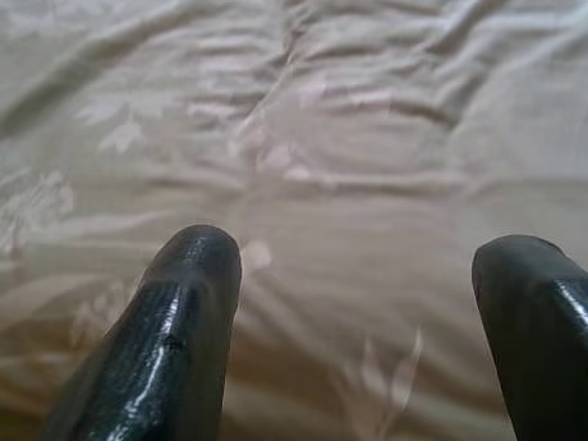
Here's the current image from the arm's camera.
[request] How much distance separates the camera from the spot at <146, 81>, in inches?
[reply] Around 15.7 in.
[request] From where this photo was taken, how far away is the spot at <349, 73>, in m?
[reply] Around 0.386 m.
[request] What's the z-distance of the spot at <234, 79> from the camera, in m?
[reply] Around 0.393 m.
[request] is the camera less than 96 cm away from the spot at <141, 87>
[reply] Yes.
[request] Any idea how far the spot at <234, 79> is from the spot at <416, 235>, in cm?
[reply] Around 19.0 cm.
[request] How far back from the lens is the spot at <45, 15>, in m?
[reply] Around 0.461 m.
